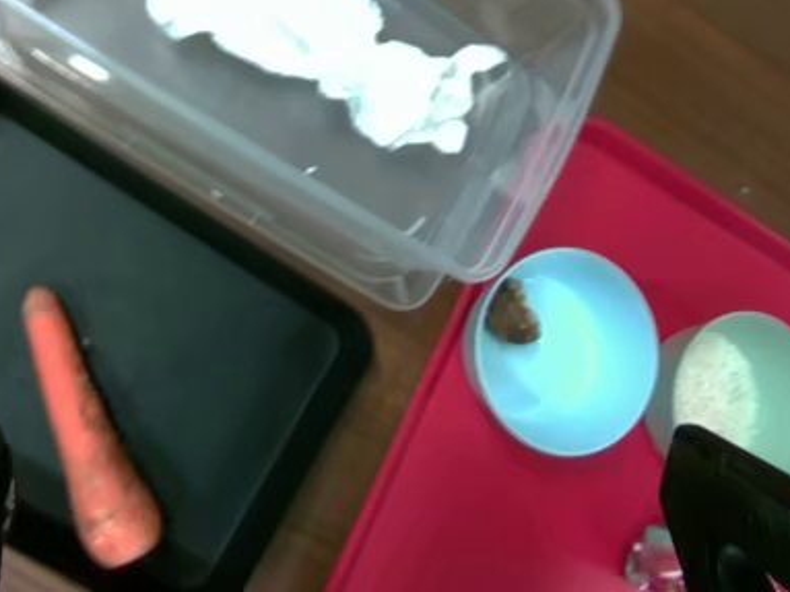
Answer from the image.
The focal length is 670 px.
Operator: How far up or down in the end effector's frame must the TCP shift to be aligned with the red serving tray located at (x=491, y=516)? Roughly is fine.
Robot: The up/down move of the end effector in its own frame that lines it up with the red serving tray located at (x=491, y=516) is 0.27 m down.
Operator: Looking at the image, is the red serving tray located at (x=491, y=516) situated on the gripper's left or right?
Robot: To reach the red serving tray, the hand has to go right.
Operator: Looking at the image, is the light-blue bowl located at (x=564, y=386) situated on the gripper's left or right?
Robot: To reach the light-blue bowl, the hand has to go right.
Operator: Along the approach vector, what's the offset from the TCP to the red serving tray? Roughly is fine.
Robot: For the fingertips to be even with the red serving tray, the arm must advance 0.22 m.
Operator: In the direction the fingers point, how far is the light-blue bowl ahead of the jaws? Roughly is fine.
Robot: The forward distance from the fingertips along the gripper's pointing direction to the light-blue bowl is 0.27 m.
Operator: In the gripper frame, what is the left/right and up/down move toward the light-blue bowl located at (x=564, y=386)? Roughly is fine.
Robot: The alignment correction needed for the light-blue bowl located at (x=564, y=386) in the gripper's frame is 0.14 m right and 0.21 m down.
